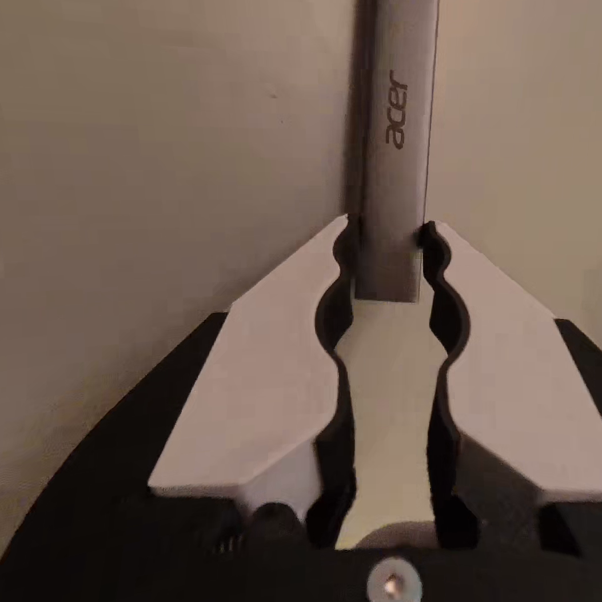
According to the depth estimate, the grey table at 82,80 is 12.8 centimetres from the camera.
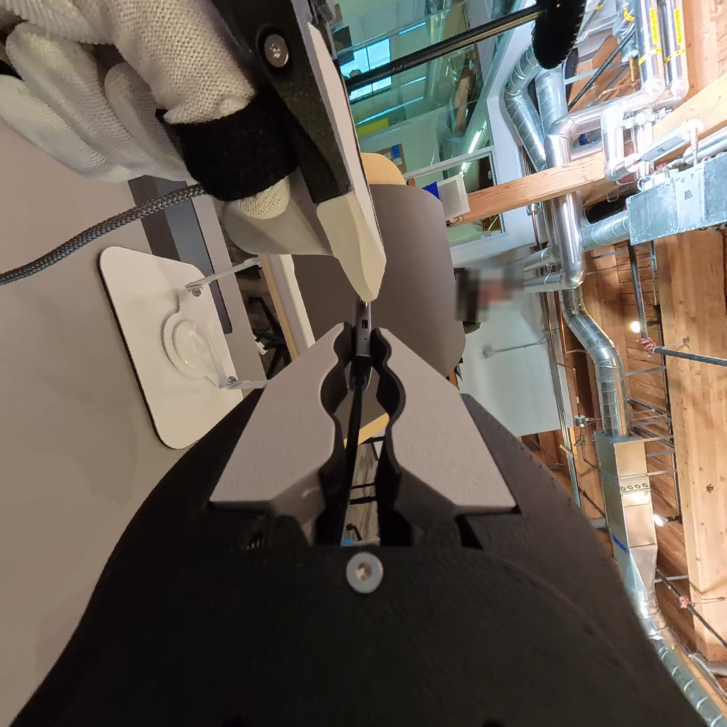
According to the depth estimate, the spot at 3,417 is 20.8 centimetres from the camera.
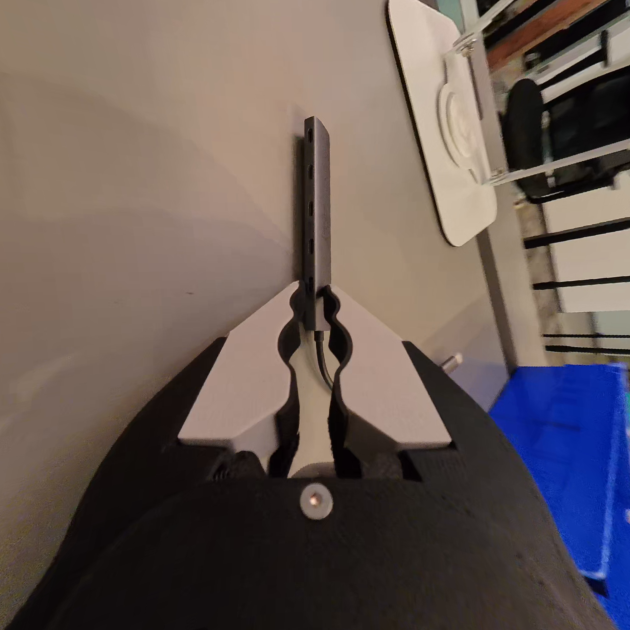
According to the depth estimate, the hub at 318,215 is 15.4 centimetres from the camera.
